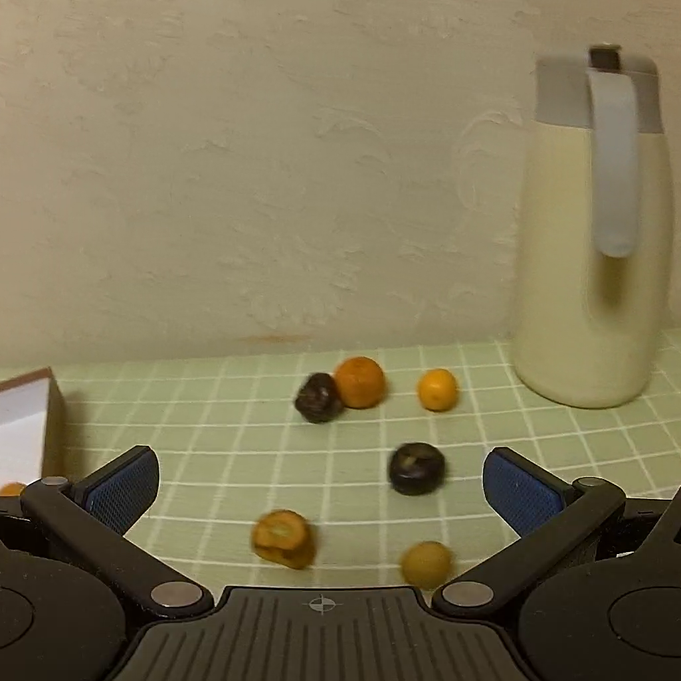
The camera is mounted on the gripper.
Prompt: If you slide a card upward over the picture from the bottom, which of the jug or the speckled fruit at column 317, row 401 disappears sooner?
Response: The speckled fruit.

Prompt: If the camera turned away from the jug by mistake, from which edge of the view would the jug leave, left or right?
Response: Right.

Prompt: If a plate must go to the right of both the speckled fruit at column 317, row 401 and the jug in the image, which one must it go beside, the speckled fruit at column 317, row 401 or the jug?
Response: The jug.

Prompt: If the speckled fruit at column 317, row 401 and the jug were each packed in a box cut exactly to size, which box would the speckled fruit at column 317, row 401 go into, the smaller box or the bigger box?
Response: The smaller box.

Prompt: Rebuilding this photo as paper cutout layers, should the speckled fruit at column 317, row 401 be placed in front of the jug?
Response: No.

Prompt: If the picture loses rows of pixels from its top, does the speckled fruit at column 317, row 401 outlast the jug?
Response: Yes.

